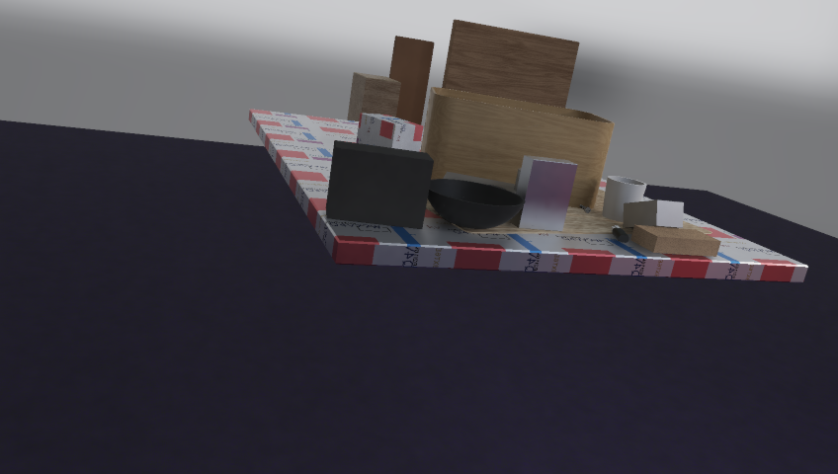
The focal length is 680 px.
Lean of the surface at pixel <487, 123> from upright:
0 degrees
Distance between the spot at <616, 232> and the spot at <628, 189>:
12.5cm
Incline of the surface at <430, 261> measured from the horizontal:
90 degrees
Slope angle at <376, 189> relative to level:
90 degrees
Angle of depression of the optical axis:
16 degrees
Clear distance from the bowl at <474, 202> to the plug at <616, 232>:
14.9cm
